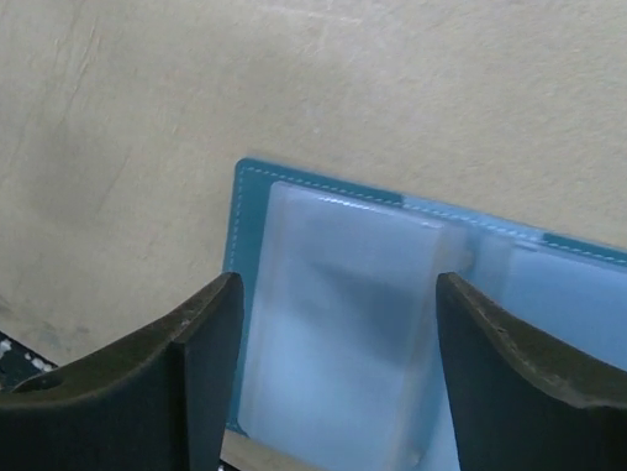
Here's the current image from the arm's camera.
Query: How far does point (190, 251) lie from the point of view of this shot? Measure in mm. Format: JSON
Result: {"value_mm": 204}
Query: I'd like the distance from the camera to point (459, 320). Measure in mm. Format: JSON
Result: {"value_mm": 116}
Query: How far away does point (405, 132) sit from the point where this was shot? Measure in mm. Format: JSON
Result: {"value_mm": 164}
